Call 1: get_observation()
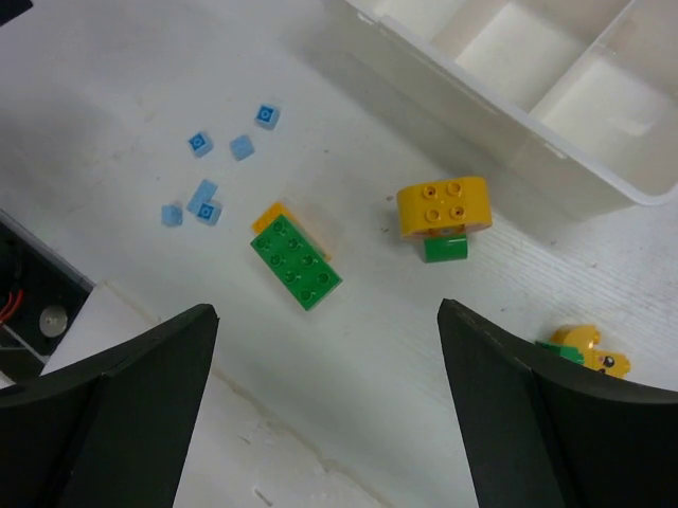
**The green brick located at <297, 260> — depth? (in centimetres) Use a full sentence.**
In camera coordinates, the green brick located at <297, 260> has a depth of 28.1 centimetres.

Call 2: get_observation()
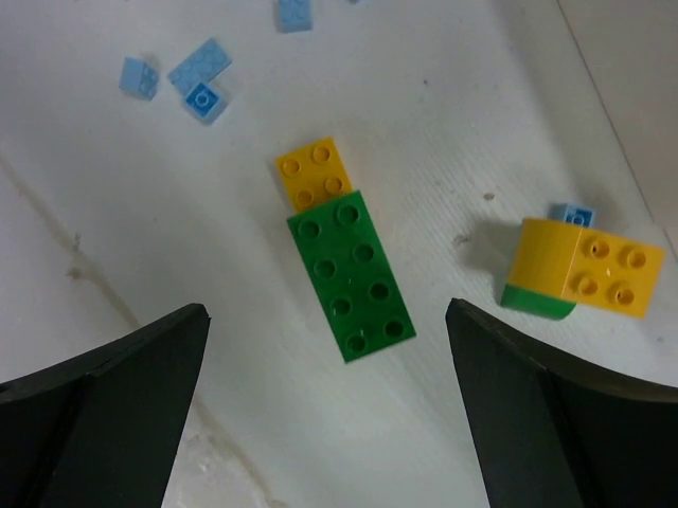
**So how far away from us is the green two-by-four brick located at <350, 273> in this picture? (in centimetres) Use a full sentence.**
The range from the camera to the green two-by-four brick located at <350, 273> is 16.2 centimetres.

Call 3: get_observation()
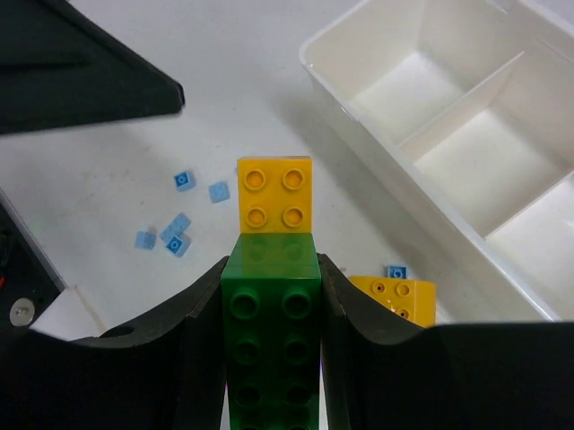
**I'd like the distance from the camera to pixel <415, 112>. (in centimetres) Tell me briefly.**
The photo places pixel <415, 112> at a depth of 33.0 centimetres.

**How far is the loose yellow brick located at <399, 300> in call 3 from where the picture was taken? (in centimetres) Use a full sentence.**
In camera coordinates, the loose yellow brick located at <399, 300> in call 3 has a depth of 23.6 centimetres.

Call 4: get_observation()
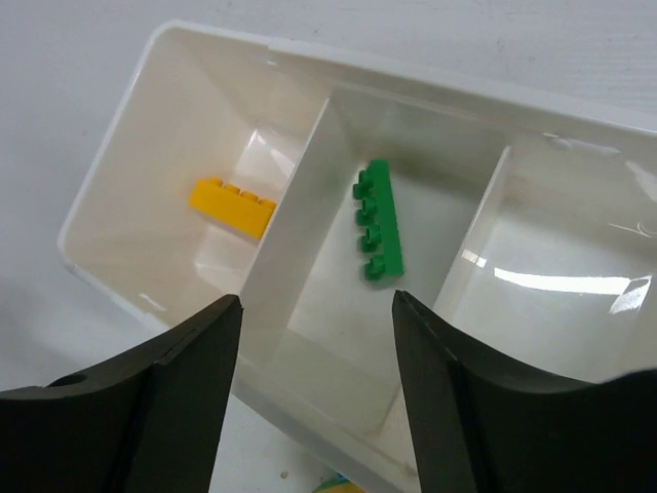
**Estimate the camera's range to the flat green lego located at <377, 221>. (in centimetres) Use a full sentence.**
Relative to the camera, the flat green lego located at <377, 221> sits at a depth of 21.9 centimetres.

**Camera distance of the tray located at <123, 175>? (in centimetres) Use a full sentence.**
The distance between the lens and the tray located at <123, 175> is 22.8 centimetres.

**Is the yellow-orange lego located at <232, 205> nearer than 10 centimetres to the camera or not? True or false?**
False.

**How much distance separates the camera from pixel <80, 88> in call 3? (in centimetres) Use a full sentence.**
The camera is separated from pixel <80, 88> in call 3 by 13.2 centimetres.

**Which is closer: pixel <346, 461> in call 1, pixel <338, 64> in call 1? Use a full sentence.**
Of pixel <338, 64> in call 1 and pixel <346, 461> in call 1, the one nearer the lens is pixel <346, 461> in call 1.

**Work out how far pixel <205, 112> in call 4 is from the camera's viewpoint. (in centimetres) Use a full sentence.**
The camera is separated from pixel <205, 112> in call 4 by 25.6 centimetres.

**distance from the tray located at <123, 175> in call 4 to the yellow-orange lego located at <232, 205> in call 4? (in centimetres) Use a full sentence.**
The direct distance between the tray located at <123, 175> in call 4 and the yellow-orange lego located at <232, 205> in call 4 works out to 6.2 centimetres.

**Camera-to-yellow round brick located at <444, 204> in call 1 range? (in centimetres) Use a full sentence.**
Relative to the camera, the yellow round brick located at <444, 204> in call 1 sits at a depth of 27.7 centimetres.

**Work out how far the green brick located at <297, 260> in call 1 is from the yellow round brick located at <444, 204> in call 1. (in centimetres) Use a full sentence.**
As the crow flies, the green brick located at <297, 260> in call 1 to the yellow round brick located at <444, 204> in call 1 is 10.5 centimetres.

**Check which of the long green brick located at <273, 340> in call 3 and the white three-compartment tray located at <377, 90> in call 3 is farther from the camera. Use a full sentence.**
Out of the long green brick located at <273, 340> in call 3 and the white three-compartment tray located at <377, 90> in call 3, the one further from the camera is the white three-compartment tray.

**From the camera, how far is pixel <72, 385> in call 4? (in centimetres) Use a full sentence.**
Pixel <72, 385> in call 4 appears at a camera distance of 7.0 centimetres.

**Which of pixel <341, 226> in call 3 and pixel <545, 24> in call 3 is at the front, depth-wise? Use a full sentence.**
Weighing pixel <341, 226> in call 3 against pixel <545, 24> in call 3 for camera distance, the nearer is pixel <545, 24> in call 3.

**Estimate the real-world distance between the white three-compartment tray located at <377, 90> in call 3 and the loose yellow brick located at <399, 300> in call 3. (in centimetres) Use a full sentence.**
The distance from the white three-compartment tray located at <377, 90> in call 3 to the loose yellow brick located at <399, 300> in call 3 is 21.1 centimetres.

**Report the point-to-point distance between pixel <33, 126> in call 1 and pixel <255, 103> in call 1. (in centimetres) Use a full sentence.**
Pixel <33, 126> in call 1 and pixel <255, 103> in call 1 are 24.7 centimetres apart.

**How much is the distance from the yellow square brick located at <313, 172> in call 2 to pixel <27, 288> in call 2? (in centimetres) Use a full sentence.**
Pixel <27, 288> in call 2 lies at a distance from the yellow square brick located at <313, 172> in call 2 of about 17.2 centimetres.

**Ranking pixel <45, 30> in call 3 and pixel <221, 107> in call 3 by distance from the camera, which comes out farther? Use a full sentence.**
Between pixel <45, 30> in call 3 and pixel <221, 107> in call 3, the object deeper in the scene is pixel <221, 107> in call 3.

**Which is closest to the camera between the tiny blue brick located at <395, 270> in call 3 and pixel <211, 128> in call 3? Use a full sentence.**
Between pixel <211, 128> in call 3 and the tiny blue brick located at <395, 270> in call 3, the nearer to the camera turns out to be the tiny blue brick located at <395, 270> in call 3.

